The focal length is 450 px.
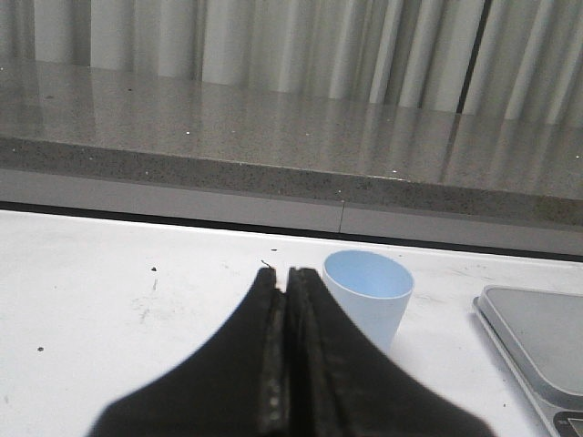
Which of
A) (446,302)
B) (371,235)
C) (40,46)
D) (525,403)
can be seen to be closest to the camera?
(525,403)

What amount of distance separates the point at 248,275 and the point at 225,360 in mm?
430

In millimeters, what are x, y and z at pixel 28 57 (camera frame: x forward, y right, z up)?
(1118, -654, 349)

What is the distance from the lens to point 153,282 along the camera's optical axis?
0.463m

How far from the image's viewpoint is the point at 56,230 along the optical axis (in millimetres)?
538

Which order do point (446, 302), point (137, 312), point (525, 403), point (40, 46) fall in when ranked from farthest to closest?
point (40, 46)
point (446, 302)
point (137, 312)
point (525, 403)

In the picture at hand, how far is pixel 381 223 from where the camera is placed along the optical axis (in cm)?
61.2

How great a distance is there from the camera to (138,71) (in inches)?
45.33

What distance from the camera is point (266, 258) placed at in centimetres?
54.0

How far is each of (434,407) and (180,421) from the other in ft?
0.113

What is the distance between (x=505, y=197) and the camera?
59.1 cm

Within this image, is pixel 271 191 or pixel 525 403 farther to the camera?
pixel 271 191

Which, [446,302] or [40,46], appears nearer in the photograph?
[446,302]

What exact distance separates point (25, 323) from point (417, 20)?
107.9 centimetres

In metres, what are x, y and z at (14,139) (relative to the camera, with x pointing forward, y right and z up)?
(0.544, -0.336, 0.071)

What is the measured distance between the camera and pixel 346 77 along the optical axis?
117.6 cm

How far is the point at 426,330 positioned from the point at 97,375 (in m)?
0.300

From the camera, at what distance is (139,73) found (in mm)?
1136

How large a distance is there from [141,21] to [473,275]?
96.5cm

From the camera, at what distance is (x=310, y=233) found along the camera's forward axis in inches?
24.34

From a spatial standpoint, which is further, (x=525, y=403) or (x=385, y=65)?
(x=385, y=65)

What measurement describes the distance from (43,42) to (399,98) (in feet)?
2.955

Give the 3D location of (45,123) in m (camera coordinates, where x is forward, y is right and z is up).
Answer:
(0.611, -0.335, 0.102)
